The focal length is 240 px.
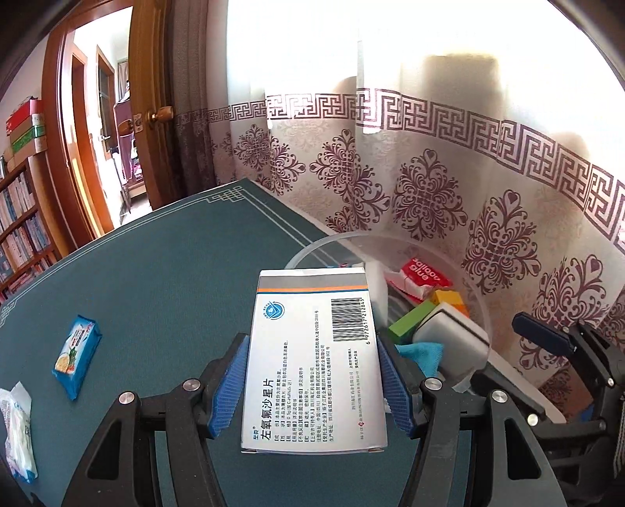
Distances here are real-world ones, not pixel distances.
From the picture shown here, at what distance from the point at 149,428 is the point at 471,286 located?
1.005 ft

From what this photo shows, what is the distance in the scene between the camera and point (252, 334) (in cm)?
11.6

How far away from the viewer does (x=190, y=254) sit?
31.9cm

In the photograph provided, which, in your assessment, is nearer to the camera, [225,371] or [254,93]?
[225,371]

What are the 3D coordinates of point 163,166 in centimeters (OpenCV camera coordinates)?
(-51.6, -36.8, 64.2)

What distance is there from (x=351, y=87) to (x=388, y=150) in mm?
200

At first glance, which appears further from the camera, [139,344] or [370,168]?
[370,168]

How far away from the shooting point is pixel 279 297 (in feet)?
0.424

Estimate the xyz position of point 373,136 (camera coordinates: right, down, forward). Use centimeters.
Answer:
(6.6, -15.6, 23.4)

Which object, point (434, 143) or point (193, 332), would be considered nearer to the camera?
point (193, 332)

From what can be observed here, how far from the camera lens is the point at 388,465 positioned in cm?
13.6

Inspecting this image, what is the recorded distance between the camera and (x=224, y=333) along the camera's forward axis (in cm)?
22.8

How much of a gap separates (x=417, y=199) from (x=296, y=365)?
31.1cm

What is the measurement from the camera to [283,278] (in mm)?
138

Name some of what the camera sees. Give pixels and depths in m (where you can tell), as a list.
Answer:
- white wrapped pack (16, 432)
- blue snack packet (75, 357)
- green block (411, 321): 0.204 m
- table (156, 291): 0.263 m

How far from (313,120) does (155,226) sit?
350mm

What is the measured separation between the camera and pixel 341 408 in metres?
0.090

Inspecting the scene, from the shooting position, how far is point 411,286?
243 millimetres
